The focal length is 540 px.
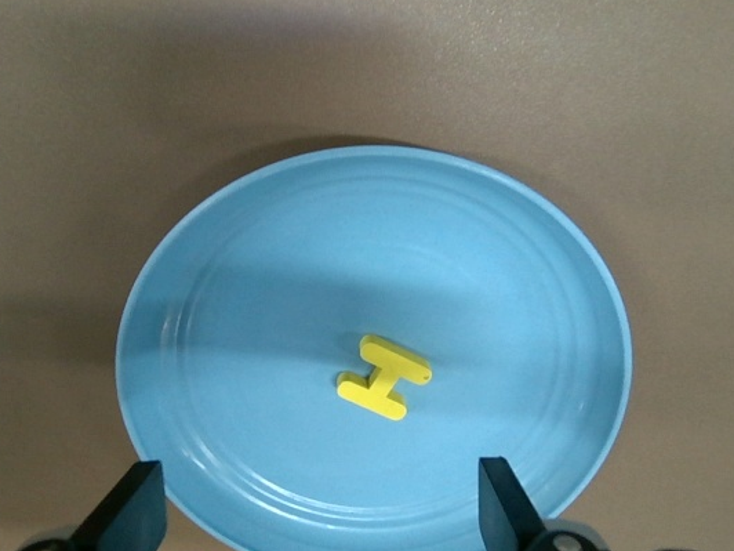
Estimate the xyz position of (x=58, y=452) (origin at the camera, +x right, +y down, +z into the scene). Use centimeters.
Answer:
(-14.2, 8.2, 24.3)

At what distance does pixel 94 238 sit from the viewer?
204 mm

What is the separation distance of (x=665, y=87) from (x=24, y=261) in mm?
249

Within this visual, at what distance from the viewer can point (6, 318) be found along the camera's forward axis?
21.6 cm

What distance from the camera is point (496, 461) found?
0.144 m

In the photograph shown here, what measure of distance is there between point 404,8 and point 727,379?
20.5 centimetres

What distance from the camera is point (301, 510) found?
0.244 meters

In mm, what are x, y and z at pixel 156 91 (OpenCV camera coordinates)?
(-74, -64, 184)

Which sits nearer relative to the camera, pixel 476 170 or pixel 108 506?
pixel 108 506

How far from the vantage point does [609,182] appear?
0.200m

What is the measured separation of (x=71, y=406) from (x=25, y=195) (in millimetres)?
95

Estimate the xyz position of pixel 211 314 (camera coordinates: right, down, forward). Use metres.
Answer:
(-0.062, 0.015, 0.211)

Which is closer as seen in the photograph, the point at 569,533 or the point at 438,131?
the point at 569,533

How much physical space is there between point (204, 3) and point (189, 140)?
46mm

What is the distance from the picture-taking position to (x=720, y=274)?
215 mm

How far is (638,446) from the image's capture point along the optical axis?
0.247m

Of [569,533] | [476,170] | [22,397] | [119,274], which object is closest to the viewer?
[569,533]

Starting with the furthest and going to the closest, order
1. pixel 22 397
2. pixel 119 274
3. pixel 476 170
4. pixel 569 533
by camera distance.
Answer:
pixel 22 397 > pixel 119 274 > pixel 476 170 > pixel 569 533

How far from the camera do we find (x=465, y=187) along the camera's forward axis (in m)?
0.187

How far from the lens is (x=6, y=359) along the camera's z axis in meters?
0.223

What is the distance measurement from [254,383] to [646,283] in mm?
165

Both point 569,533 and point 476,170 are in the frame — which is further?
point 476,170

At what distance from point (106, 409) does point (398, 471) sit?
0.436 ft
